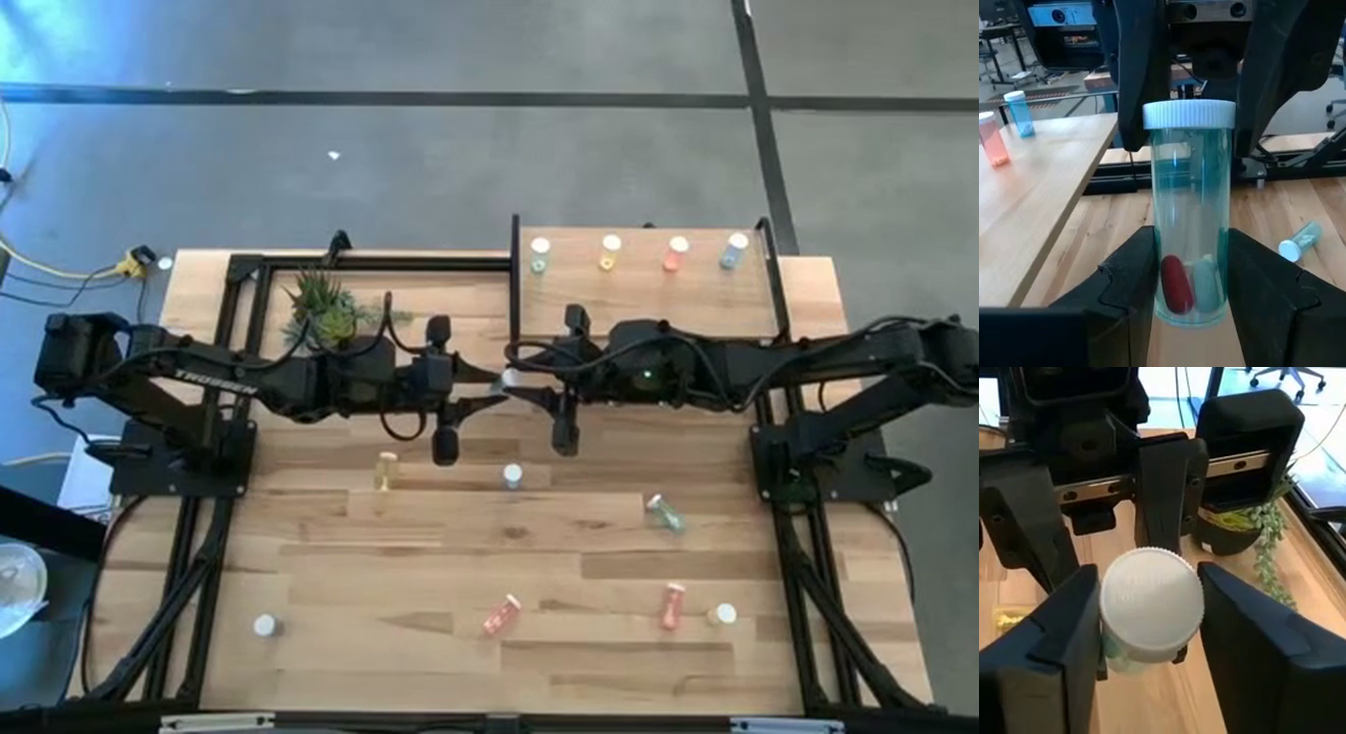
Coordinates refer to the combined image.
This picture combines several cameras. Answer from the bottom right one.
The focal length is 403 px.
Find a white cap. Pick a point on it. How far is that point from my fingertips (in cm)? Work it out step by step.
Where the fingertips would meet: at (1152, 579), depth ~ 10.9 cm
White cap: at (1145, 596), depth ~ 9.6 cm
Ahead = object depth - fingertip depth = 9.6 - 10.9 = -1.3 cm
Right of the fingertips ~ -0.3 cm
Down from the fingertips ~ 0.2 cm
Distance = sqrt(ahead**2 + right**2 + down**2) = sqrt((-1.3)**2 + (-0.3)**2 + 0.2**2) = 1.3 cm
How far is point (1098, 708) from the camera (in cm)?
34.9
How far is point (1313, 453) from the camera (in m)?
2.612
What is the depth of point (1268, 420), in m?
0.186
